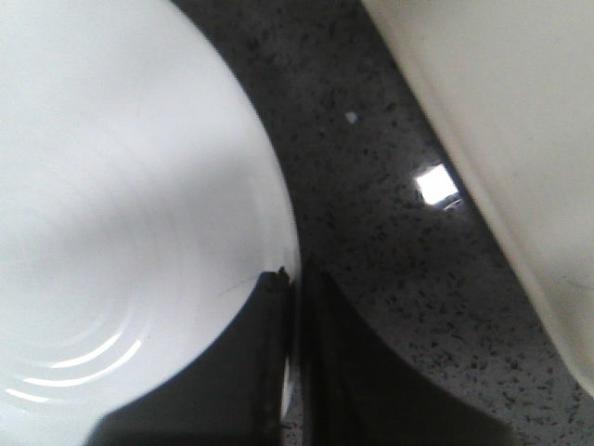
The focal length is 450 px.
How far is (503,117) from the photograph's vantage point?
0.368 feet

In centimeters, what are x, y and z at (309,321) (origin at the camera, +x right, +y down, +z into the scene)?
(0.3, 2.6, 10.0)

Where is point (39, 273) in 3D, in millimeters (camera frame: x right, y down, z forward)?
(-80, 22, 143)

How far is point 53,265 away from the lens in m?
0.142

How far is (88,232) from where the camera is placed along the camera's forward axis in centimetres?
13.9

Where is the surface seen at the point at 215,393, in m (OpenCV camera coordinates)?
(-0.012, 0.027, 0.065)

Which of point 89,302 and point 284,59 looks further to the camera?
point 89,302

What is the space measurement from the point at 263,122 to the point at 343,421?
3.25 inches

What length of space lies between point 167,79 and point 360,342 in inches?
3.43

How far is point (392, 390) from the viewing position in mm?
68

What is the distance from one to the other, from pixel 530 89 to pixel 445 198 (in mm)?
33

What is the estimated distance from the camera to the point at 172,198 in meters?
0.134

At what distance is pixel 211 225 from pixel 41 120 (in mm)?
57

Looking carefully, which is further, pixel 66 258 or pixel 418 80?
pixel 66 258

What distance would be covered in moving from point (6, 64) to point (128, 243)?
0.197 ft

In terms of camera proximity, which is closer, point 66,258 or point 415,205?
point 415,205

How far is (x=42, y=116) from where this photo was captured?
0.131 meters

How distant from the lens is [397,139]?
0.118m

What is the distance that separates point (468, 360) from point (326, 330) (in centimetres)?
5.9

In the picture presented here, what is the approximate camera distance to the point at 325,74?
119mm

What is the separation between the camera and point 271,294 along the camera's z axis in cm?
10.6
